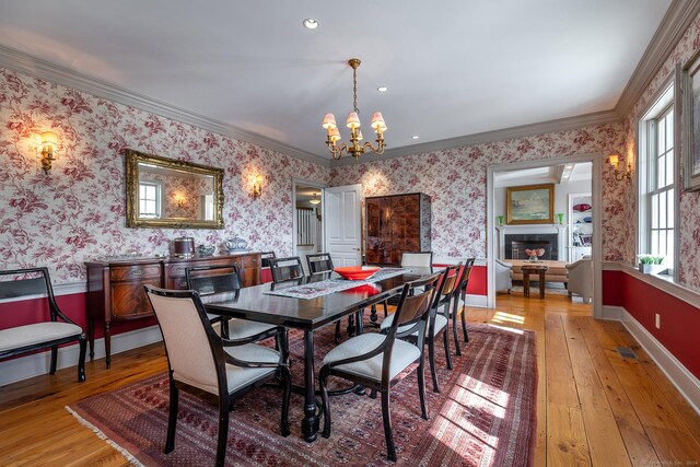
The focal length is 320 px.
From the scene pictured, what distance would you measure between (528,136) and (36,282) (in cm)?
556

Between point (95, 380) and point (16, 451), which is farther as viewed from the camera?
point (95, 380)

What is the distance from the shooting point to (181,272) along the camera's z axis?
3191 mm

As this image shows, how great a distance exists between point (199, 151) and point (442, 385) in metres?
3.64

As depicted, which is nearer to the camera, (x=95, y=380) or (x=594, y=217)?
(x=95, y=380)

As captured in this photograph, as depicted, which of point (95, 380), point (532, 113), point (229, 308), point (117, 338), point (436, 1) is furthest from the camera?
point (532, 113)

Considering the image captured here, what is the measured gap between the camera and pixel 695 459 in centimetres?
155

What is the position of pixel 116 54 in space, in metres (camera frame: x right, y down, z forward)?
(-1.85, -1.42, 2.57)

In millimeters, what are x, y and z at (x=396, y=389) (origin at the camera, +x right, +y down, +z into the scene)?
(329, 1107, 2293)

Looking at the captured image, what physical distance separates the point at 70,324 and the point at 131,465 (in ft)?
4.86

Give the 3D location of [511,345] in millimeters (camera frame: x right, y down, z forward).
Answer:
(1570, 1086, 3154)

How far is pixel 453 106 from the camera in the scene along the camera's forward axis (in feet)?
12.1

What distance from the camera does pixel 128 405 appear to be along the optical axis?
6.98 feet

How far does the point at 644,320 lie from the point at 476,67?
113 inches

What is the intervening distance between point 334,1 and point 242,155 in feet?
9.26

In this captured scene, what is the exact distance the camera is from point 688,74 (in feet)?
6.97

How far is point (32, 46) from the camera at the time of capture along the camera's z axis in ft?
8.04

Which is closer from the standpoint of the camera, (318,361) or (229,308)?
(229,308)

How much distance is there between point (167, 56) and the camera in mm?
2613

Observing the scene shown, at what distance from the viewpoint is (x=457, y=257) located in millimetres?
4945

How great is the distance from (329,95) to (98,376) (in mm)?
3236

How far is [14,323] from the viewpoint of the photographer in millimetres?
2553

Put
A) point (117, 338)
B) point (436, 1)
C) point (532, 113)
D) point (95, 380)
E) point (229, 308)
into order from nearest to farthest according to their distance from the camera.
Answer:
1. point (229, 308)
2. point (436, 1)
3. point (95, 380)
4. point (117, 338)
5. point (532, 113)
